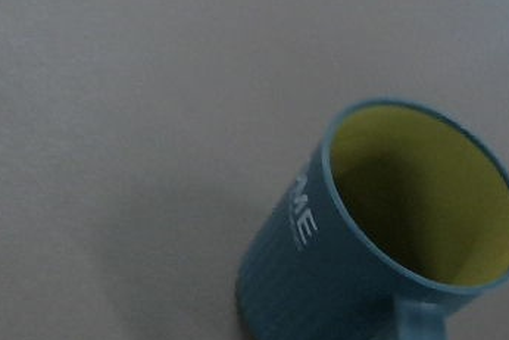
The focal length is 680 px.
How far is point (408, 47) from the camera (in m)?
0.464
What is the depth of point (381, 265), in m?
0.216
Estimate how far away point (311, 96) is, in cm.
40.0
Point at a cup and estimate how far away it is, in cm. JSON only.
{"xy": [380, 255], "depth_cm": 21.5}
